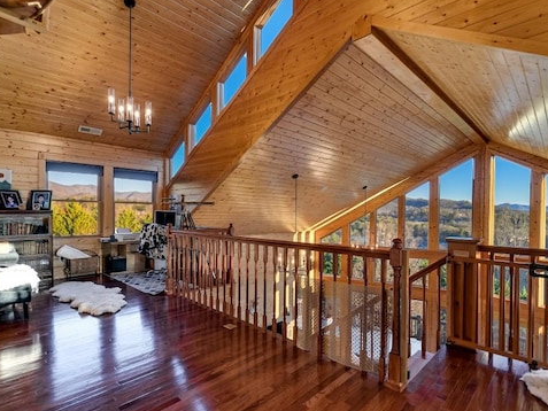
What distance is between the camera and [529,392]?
2.10m

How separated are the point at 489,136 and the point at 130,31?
6.37 metres

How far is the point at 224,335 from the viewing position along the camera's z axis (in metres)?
3.01

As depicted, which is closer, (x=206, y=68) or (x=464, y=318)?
(x=464, y=318)

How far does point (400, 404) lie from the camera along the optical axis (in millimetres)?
1979

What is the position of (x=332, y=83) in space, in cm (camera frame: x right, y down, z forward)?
(72, -149, 396)

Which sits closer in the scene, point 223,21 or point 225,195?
point 223,21

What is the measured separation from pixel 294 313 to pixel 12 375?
216 centimetres

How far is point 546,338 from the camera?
2600mm

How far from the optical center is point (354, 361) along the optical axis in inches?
97.6

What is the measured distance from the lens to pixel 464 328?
2.78 meters

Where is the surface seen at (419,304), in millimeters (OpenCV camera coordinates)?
(3726, 2543, 8045)

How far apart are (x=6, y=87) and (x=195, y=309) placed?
415 cm

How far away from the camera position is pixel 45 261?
16.5 feet

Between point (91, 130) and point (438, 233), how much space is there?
24.3 ft

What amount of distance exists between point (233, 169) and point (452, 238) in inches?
132

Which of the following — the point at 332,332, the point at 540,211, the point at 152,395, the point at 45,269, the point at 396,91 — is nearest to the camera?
the point at 152,395

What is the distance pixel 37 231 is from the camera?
16.7 ft

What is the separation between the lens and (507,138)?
5.62m

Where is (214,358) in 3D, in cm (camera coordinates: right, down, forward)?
(-48, 124, 256)

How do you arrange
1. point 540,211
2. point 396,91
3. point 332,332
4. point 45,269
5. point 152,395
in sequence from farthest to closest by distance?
point 540,211 > point 45,269 > point 396,91 > point 332,332 > point 152,395

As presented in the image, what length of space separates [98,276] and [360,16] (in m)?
5.74

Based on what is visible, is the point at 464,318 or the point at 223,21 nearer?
the point at 464,318
